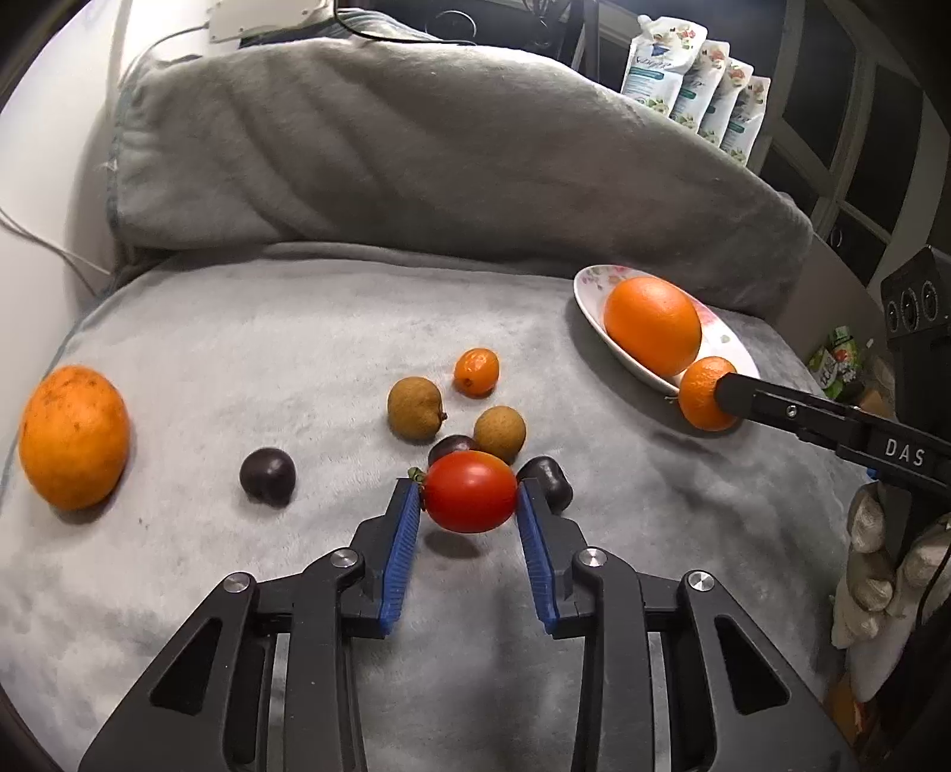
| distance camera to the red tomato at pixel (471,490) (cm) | 11.5 |
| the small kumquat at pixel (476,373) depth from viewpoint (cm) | 19.3 |
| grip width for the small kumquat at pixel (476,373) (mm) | 25 |
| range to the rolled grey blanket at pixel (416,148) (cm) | 22.3 |
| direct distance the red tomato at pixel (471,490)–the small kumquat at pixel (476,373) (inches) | 3.5 |
